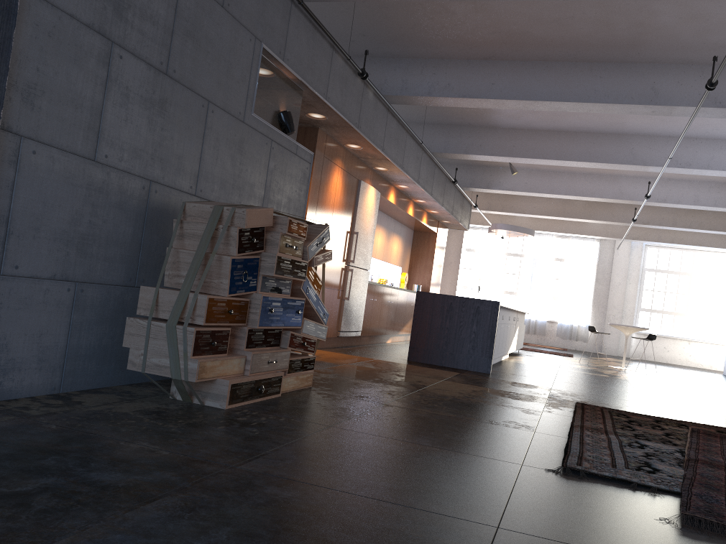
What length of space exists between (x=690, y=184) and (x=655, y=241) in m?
5.75

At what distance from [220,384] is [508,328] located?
7.96 m

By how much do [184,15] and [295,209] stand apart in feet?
7.41

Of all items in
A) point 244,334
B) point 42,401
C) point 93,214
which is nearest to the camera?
point 42,401

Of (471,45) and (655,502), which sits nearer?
(655,502)

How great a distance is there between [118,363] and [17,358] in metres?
0.78

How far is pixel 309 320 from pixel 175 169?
4.95 feet

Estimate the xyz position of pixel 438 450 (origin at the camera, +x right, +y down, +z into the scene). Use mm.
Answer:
(411, 967, 3408)

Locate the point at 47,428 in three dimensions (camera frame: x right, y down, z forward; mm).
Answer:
(-1400, 696, 2872)

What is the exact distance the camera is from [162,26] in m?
4.13

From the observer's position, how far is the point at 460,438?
3829mm

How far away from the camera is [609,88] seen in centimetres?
756

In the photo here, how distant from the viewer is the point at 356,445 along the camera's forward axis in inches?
129

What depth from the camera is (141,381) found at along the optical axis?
4.33 m

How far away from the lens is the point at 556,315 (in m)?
21.3

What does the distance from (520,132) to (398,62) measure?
318 cm

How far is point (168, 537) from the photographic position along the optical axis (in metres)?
1.85

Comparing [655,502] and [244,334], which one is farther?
[244,334]

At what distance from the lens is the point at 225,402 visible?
3.80 metres

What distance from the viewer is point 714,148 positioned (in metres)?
9.74

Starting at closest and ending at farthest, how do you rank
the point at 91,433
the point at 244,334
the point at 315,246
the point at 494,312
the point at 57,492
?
the point at 57,492 < the point at 91,433 < the point at 244,334 < the point at 315,246 < the point at 494,312

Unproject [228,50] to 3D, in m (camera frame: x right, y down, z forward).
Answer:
(-1.01, -1.66, 4.84)

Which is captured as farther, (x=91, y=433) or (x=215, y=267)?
(x=215, y=267)
